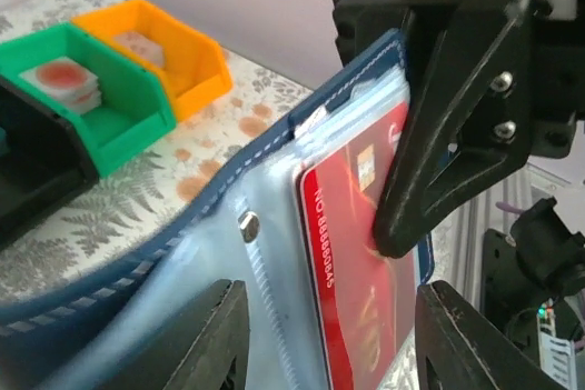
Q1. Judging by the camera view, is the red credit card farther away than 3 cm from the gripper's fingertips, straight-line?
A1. yes

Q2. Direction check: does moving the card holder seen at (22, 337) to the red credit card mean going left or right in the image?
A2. right

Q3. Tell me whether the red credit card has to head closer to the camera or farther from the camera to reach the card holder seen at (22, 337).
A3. closer

